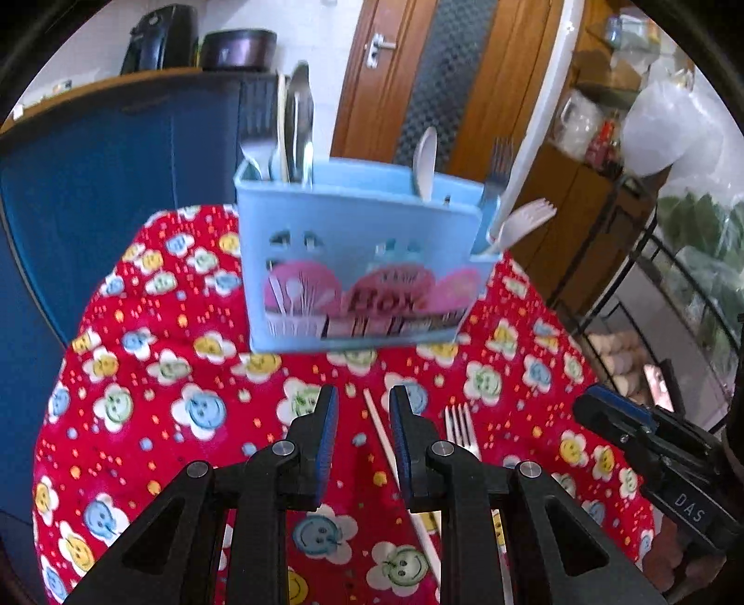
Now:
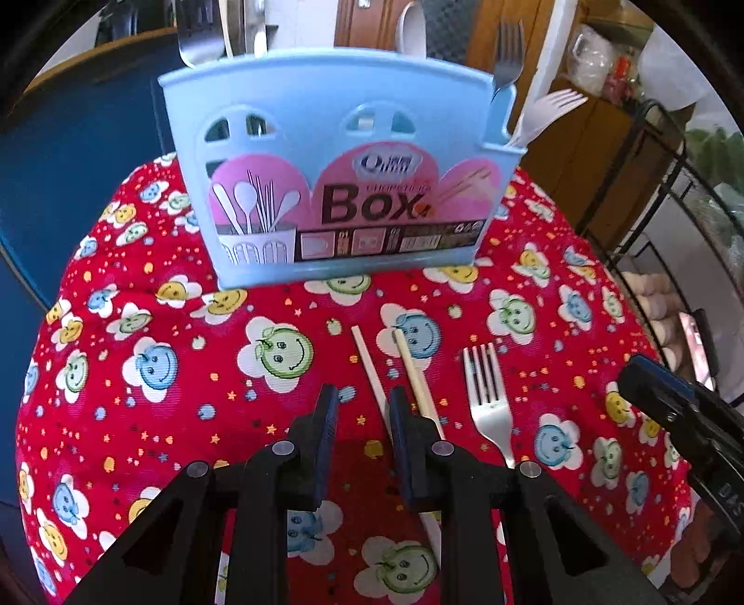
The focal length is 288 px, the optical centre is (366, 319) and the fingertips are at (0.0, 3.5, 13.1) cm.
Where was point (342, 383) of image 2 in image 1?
[356, 431]
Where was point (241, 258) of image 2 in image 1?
[279, 331]
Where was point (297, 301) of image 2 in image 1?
[322, 368]
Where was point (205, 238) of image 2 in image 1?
[250, 311]
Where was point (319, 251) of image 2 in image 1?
[341, 331]
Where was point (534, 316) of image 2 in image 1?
[501, 382]
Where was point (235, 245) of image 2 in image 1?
[277, 322]
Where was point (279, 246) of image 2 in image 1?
[311, 326]
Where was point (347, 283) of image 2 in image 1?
[359, 355]
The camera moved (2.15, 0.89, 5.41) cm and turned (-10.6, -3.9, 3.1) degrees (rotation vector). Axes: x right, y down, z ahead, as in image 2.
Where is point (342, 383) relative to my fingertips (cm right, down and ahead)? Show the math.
Same point in image 1: (356, 431)
Lens distortion: small
Corrected for the turn = (356, 431) rotated by (10.6, 3.9, -3.1) degrees = (380, 373)
Parallax in x = 380 − 342 = 38 px
Pixels from centre = 380 − 366 = 14 px
Depth = (focal length × move right − pixels from centre × move ahead) / parallax = (288 × 2.15 − 14 × 5.41) / 38 = (619.2 − 75.74) / 38 = 543.46 / 38 = 14.3 cm
Right of the camera = (x − centre x) × depth / focal length = (342 − 366) × 14.3 / 288 = -1.2 cm
Down from the camera = (y − centre y) × depth / focal length = (383 − 319) × 14.3 / 288 = 3.2 cm
Offset = (right, down, depth) − fingertips = (-1.2, 3.2, 14.3) − (0.0, 3.5, 13.1) = (-1.2, -0.3, 1.2) cm
Between the fingers? maybe
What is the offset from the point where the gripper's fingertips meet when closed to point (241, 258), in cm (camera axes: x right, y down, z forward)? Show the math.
Same point in image 1: (279, 331)
Lens distortion: too large to triangulate
Depth ≈ 15.0 cm
Right of the camera ≈ -7.1 cm
Down from the camera ≈ -3.4 cm
Offset = (right, down, depth) − fingertips = (-7.1, -3.4, 15.0) − (0.0, 3.5, 13.1) = (-7.1, -6.9, 1.9) cm
Between the fingers? no
